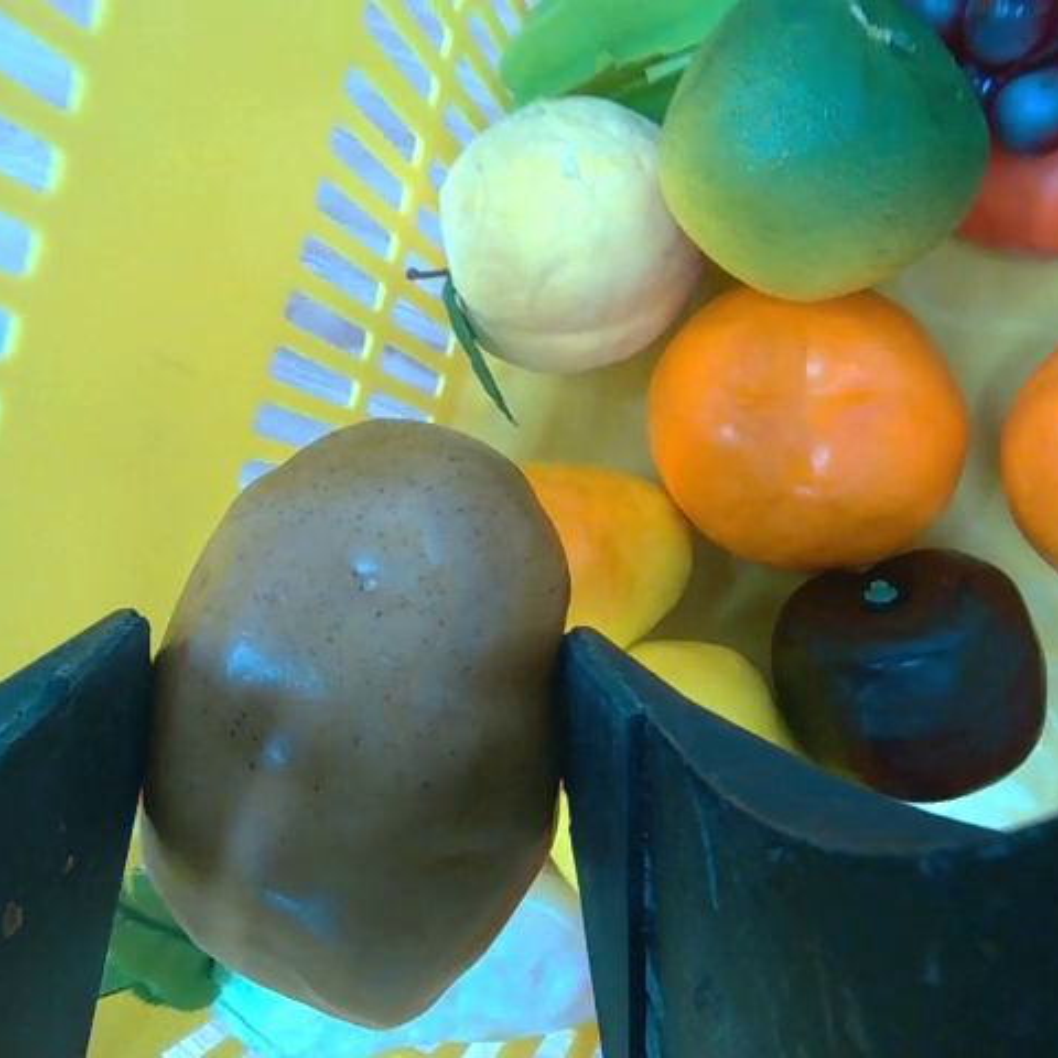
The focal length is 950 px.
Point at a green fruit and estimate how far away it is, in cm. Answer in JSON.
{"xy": [825, 142], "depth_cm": 19.8}
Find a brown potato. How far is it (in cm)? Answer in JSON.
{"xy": [351, 750], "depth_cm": 12.0}
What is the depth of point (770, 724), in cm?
24.0
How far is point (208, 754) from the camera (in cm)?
12.6
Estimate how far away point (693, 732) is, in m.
0.10
